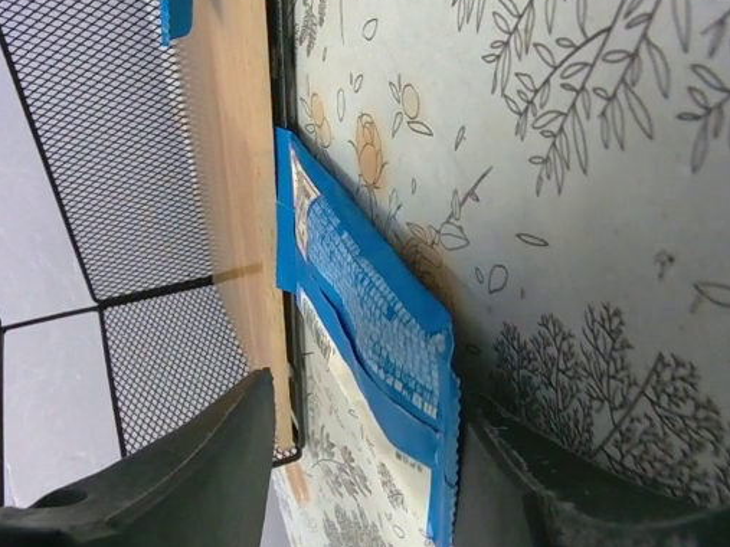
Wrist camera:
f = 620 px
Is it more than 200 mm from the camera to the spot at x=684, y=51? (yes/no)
no
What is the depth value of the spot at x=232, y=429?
around 103 mm
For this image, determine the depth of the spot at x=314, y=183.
around 192 mm
